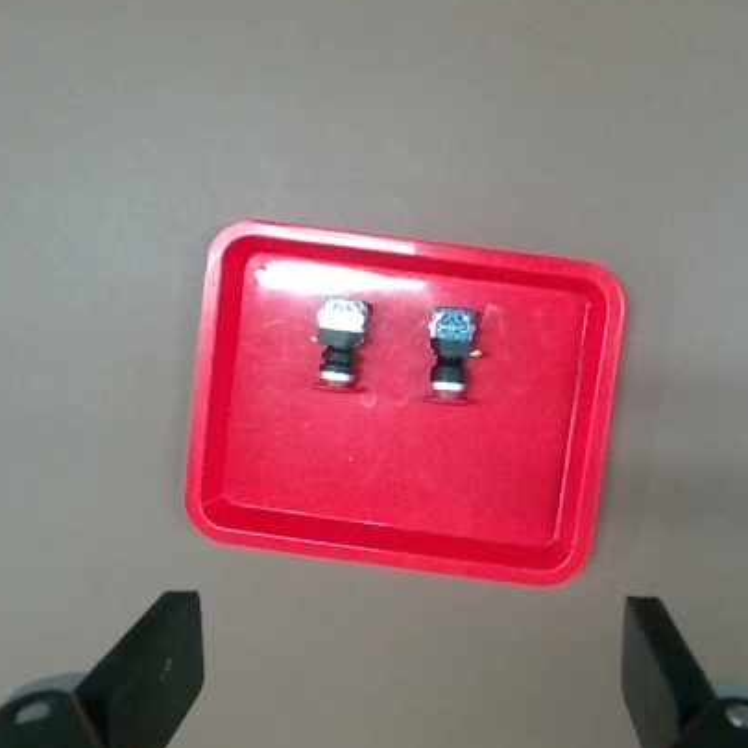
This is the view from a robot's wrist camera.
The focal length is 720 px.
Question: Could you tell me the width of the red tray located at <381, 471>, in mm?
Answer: 335 millimetres or so.

